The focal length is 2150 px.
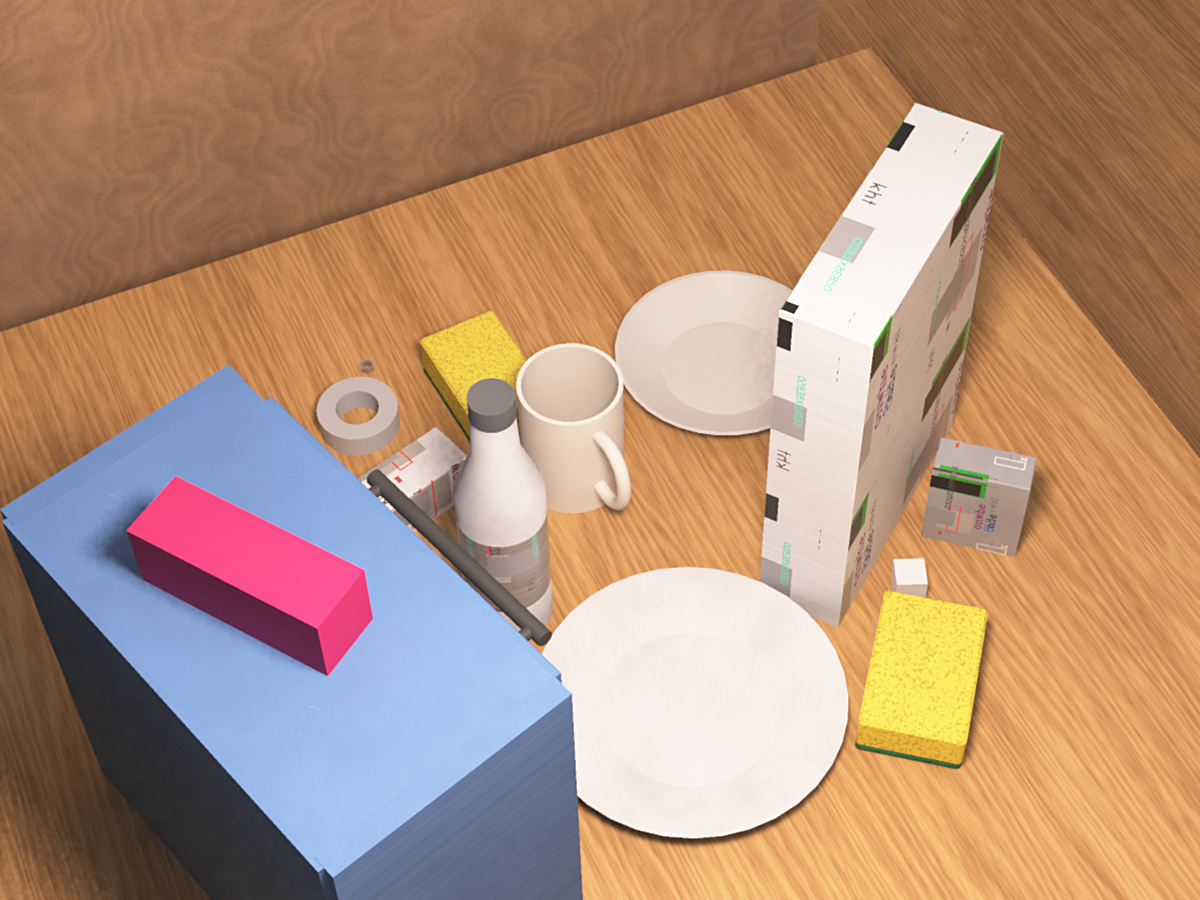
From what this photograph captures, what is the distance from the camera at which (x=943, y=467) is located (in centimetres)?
146.6

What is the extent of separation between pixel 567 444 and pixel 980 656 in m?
0.31

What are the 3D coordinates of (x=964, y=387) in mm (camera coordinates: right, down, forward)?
(274, -47, 1613)

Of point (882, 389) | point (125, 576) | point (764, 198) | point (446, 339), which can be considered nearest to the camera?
point (125, 576)

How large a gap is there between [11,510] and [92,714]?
0.18 metres

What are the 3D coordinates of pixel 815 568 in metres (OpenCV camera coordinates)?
(0.145, 0.079, 1.442)

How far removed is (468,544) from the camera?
4.593 feet

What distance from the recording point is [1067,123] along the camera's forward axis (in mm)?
2838

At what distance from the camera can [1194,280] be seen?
8.732 feet

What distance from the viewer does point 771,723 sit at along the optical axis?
56.33 inches

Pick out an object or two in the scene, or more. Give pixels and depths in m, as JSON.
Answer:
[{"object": "box", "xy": [874, 359], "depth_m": 1.263}]

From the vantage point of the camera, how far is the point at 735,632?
1473 millimetres

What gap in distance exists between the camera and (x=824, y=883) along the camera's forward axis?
1362 mm

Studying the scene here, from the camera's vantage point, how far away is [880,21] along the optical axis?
9.745 feet

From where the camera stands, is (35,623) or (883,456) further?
(35,623)

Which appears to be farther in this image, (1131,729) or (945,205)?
(1131,729)

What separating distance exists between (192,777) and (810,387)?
0.43m

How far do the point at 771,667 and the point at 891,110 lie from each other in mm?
567
